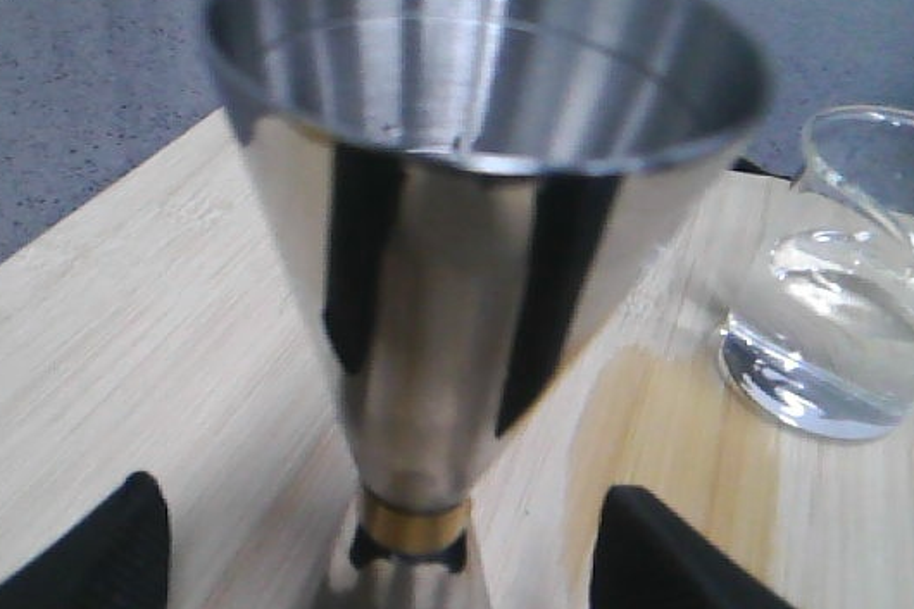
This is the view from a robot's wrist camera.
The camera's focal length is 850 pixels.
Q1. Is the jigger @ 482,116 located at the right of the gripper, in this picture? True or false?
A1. true

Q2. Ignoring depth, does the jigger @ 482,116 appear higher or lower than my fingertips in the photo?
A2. higher

